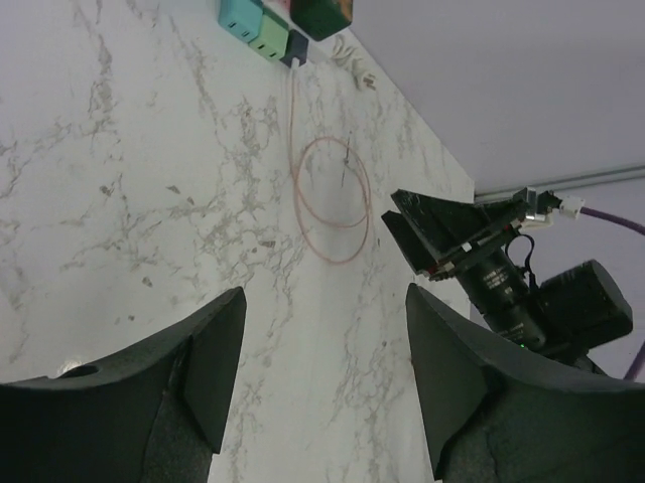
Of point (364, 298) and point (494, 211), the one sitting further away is point (364, 298).
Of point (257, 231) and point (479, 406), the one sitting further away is point (257, 231).
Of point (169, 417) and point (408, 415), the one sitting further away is point (408, 415).
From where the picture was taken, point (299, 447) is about 47 cm away.
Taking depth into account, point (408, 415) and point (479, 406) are 66 cm apart.
